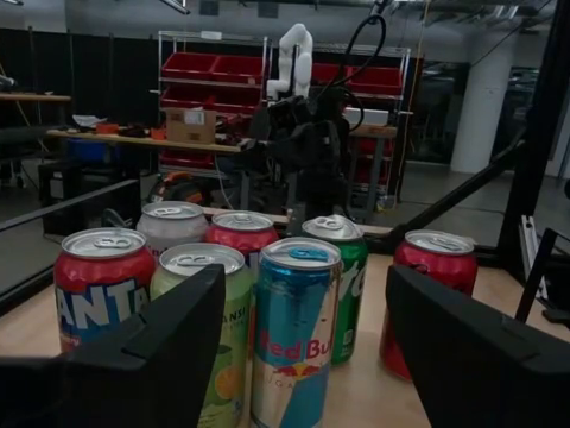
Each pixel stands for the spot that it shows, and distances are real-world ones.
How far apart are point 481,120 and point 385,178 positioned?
2.213 meters

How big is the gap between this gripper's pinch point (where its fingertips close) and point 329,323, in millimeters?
143

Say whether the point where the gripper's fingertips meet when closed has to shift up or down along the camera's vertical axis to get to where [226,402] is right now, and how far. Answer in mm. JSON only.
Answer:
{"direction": "down", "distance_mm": 104}

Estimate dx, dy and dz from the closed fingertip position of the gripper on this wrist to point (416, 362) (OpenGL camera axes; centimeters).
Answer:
(2.4, -1.5, 2.0)

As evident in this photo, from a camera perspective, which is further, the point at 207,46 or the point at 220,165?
the point at 207,46

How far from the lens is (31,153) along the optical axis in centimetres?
376.7

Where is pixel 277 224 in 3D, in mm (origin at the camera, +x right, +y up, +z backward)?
(-18, -22, -821)

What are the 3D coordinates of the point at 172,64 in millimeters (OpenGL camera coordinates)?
(-1174, 1553, -3975)

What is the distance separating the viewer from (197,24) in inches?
184.60

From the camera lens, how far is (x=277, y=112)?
0.632 m

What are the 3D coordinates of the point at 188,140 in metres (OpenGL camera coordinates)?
(-0.714, 0.535, -2.808)

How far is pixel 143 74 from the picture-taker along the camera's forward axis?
4404mm

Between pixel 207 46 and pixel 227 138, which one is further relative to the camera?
pixel 207 46

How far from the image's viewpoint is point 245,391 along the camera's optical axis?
279mm

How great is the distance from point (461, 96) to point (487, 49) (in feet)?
2.100

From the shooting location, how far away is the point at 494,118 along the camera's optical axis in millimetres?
4966

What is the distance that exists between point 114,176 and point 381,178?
2.359 m

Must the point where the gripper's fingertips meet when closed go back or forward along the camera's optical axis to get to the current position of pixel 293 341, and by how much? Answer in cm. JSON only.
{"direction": "forward", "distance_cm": 12.5}

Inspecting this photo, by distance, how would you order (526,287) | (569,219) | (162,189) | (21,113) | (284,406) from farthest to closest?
(569,219)
(21,113)
(162,189)
(526,287)
(284,406)

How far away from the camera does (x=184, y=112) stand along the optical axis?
2785 millimetres

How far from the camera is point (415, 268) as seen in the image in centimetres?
30.4

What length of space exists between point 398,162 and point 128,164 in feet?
8.215

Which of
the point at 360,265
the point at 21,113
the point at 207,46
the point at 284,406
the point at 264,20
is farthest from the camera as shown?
the point at 264,20

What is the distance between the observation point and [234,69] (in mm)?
3866

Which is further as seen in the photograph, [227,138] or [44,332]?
[227,138]

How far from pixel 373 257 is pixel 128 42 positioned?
4602 millimetres

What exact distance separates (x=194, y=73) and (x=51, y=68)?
6.189ft
